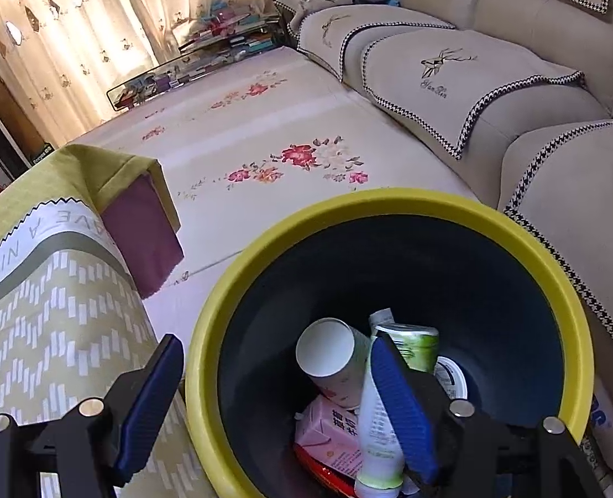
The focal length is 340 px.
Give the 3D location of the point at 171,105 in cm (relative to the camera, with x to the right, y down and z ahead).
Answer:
(-79.1, -87.0, 179.8)

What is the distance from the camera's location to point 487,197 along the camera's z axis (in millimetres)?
777

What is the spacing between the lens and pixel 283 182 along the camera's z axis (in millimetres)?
1052

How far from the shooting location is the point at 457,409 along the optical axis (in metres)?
0.07

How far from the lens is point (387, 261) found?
0.26m

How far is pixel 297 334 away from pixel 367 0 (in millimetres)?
1907

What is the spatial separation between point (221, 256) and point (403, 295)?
0.69 metres

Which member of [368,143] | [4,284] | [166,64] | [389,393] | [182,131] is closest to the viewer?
[389,393]

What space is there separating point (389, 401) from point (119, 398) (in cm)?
7.8

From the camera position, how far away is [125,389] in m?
0.08

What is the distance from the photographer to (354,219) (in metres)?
0.24

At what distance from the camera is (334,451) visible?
0.26 metres

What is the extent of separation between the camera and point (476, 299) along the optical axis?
9.47 inches

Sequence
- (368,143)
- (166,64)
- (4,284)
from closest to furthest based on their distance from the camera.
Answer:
(4,284) < (368,143) < (166,64)

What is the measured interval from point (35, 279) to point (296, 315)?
206mm

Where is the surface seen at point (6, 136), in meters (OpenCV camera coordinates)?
(-2.056, -0.815, 1.578)

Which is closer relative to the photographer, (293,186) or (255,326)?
(255,326)

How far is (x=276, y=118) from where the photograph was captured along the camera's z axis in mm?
1349

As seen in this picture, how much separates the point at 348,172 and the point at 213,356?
90.4 cm

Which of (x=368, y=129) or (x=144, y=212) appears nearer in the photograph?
(x=144, y=212)

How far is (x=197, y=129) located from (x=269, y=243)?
144.8cm

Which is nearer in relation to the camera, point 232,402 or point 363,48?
point 232,402

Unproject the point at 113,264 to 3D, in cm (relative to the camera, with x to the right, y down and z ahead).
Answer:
(-15.1, 1.2, 23.6)
